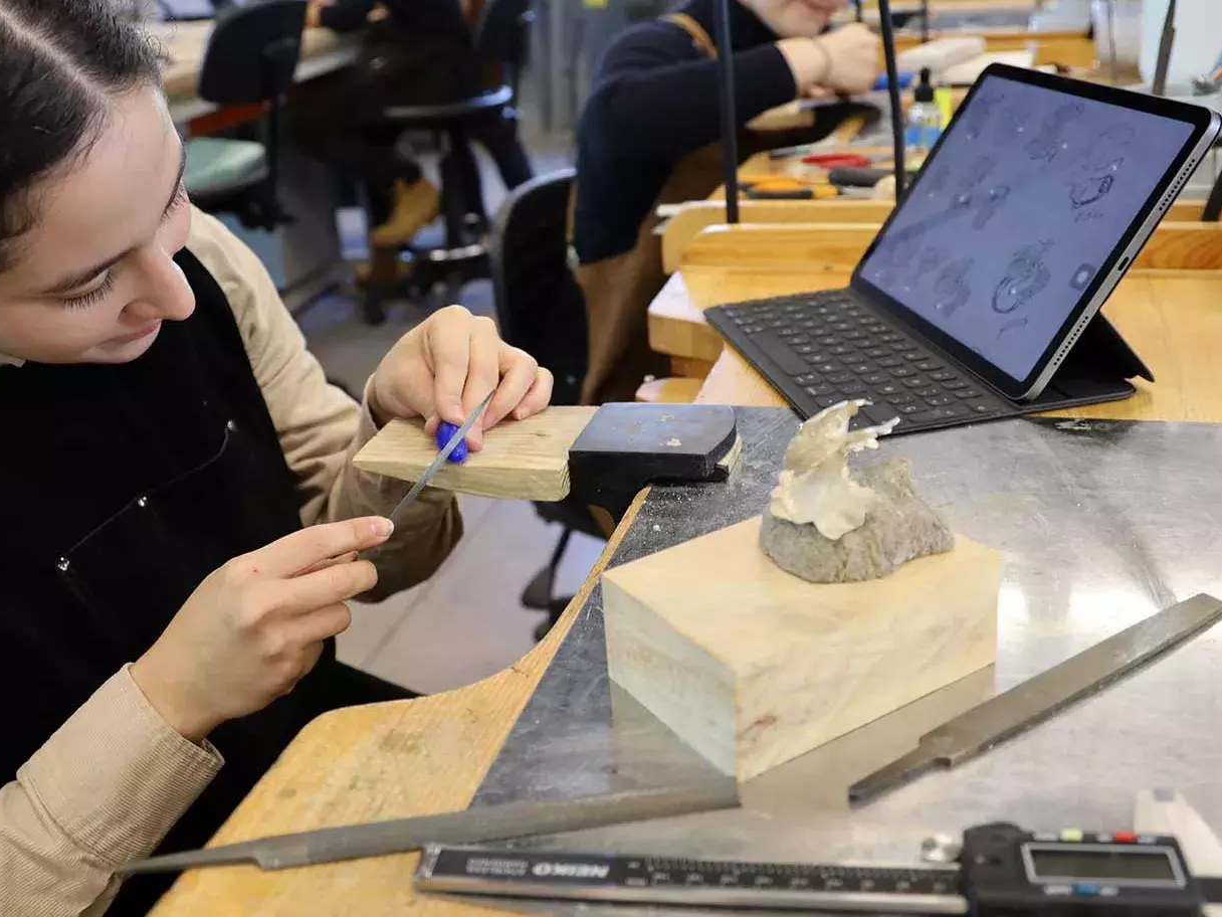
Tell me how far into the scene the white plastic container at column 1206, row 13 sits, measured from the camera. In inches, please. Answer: 47.7 in.
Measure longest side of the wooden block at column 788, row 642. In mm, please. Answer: 138 mm.
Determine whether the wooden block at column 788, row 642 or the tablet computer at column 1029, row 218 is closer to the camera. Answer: The wooden block.
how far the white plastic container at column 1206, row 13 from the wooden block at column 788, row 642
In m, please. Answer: 0.879 m.
